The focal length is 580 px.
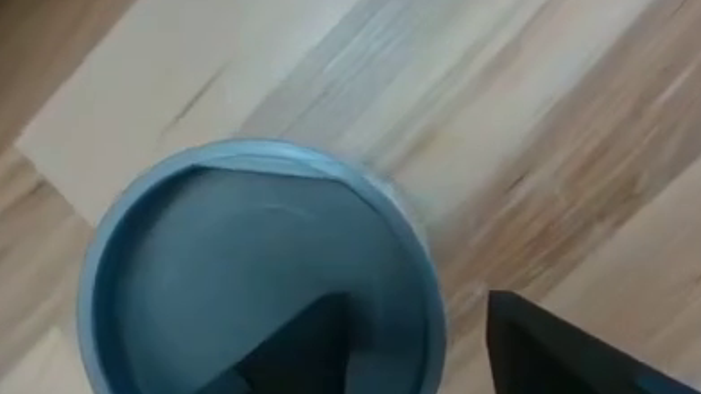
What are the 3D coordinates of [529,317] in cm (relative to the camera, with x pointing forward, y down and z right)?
(9.1, 1.9, 2.8)

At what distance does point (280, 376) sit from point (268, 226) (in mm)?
45

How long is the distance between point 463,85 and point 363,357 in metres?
0.072

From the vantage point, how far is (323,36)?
14.8cm

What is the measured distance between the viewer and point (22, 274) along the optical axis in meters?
0.162

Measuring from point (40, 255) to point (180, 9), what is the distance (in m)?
0.078

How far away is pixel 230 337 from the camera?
11.4 centimetres

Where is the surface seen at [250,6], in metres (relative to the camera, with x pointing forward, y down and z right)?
(0.150, -0.048, -0.025)

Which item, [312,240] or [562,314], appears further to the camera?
[562,314]

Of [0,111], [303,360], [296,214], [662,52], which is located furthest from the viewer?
[0,111]

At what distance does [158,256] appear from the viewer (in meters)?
0.114

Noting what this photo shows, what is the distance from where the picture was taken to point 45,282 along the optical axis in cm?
16.2

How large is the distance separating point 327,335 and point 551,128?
0.279 ft

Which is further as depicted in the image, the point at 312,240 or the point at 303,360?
the point at 312,240

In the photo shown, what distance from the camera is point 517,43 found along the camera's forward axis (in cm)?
14.3

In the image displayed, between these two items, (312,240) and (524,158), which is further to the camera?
(524,158)

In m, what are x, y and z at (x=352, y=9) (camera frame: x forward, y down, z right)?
(0.147, -0.047, 0.001)

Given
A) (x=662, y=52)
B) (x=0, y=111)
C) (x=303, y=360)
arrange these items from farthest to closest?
(x=0, y=111)
(x=662, y=52)
(x=303, y=360)

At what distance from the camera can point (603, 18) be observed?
0.140 m

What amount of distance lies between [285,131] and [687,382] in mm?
120

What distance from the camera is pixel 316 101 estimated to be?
0.490 ft

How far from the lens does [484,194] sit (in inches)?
5.75
